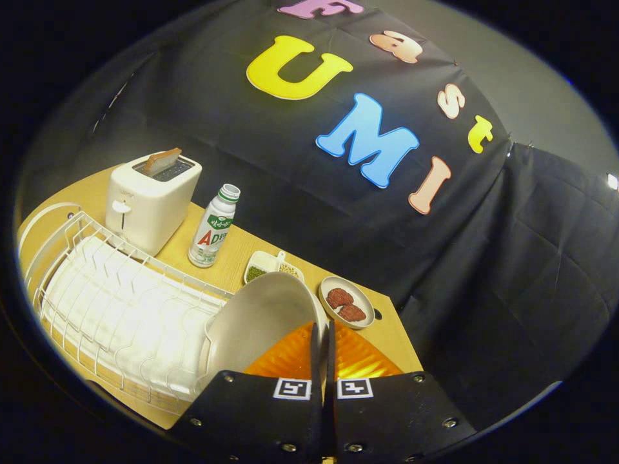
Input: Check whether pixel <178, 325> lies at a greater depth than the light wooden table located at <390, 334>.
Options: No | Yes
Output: No
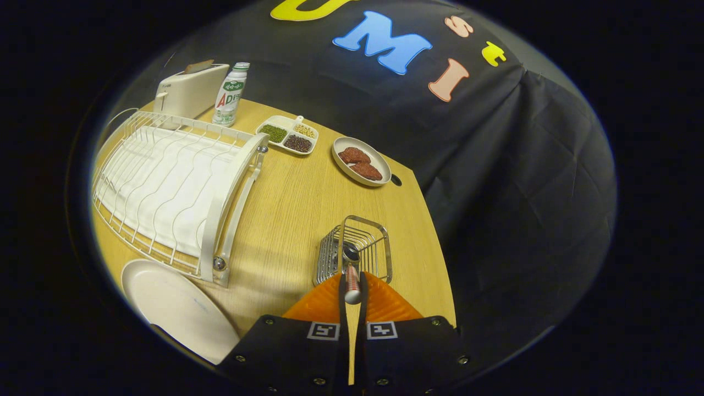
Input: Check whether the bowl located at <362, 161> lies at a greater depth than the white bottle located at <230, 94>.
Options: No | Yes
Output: Yes
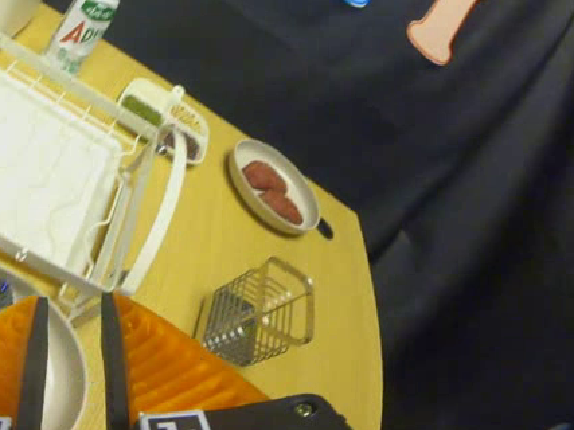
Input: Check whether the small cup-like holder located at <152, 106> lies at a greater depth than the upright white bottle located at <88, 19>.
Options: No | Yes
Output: Yes
